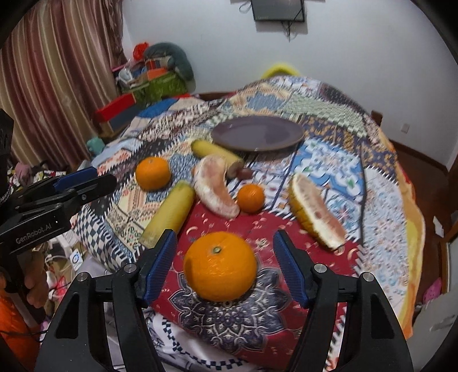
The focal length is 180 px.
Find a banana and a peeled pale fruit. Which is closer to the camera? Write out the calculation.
Banana: pixel (172, 213), depth ≈ 21.1 cm
Peeled pale fruit: pixel (307, 205), depth ≈ 18.8 cm
Comparison: 18.8 < 21.1
Closer to the camera: peeled pale fruit
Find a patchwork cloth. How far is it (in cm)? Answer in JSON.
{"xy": [344, 152], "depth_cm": 28.4}
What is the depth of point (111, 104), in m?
0.883
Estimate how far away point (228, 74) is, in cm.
140.2
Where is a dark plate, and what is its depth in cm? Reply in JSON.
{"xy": [247, 133], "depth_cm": 36.6}
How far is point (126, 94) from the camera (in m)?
0.957
